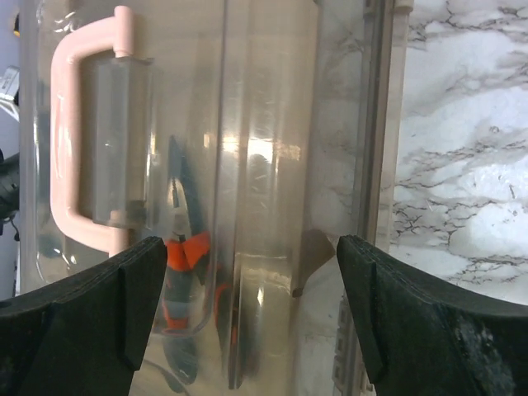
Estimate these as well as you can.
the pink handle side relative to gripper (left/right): left
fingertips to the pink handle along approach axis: 81 millimetres
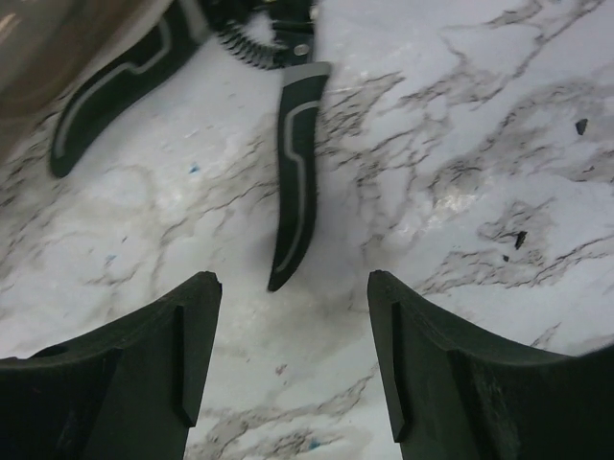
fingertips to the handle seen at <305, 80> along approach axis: 68 millimetres
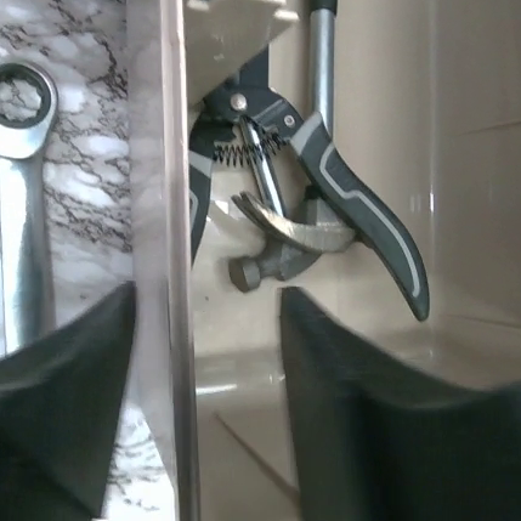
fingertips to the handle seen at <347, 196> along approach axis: 70 millimetres
